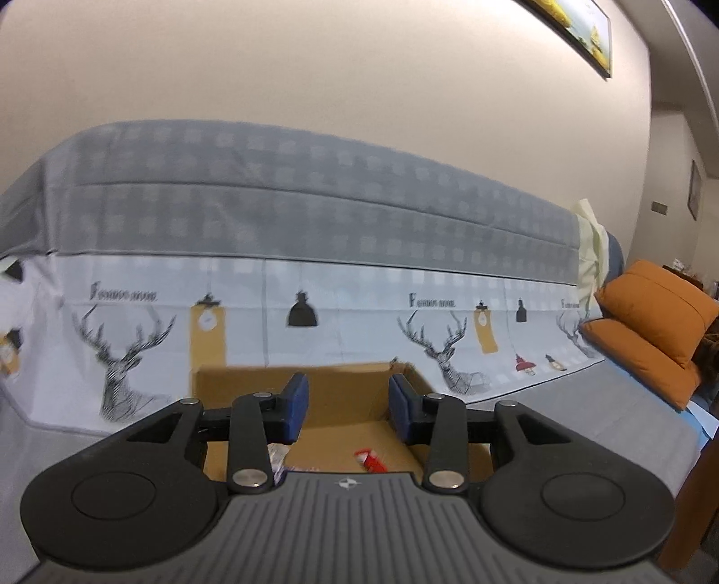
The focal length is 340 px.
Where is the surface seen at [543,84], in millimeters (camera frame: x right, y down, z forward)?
(712, -801, 889)

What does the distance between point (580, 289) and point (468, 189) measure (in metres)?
0.671

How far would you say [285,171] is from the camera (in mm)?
595

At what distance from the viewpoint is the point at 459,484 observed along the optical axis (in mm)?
56

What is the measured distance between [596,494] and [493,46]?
122.0 centimetres

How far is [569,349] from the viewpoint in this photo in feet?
2.983

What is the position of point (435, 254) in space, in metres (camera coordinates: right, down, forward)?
(0.195, -0.106, 0.749)

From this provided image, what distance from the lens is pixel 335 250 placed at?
2.137 feet

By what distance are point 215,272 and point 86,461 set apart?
542 mm

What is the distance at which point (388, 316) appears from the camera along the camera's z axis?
68.4cm

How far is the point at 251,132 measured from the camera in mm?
562

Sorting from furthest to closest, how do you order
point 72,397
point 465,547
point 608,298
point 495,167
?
point 608,298 → point 495,167 → point 72,397 → point 465,547

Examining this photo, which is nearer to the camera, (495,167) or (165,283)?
(165,283)

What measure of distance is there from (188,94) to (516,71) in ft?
3.332

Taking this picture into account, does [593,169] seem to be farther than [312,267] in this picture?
Yes

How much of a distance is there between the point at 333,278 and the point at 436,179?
344 mm

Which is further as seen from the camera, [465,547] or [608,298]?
[608,298]

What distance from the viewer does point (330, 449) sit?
415 mm

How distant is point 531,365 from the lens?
2.576ft

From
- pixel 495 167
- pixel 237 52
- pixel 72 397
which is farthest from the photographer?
pixel 495 167

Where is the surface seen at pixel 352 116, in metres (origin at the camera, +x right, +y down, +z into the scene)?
(0.005, -0.456, 0.738)

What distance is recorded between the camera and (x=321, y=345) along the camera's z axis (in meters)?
0.605

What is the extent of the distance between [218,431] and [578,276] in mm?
1289
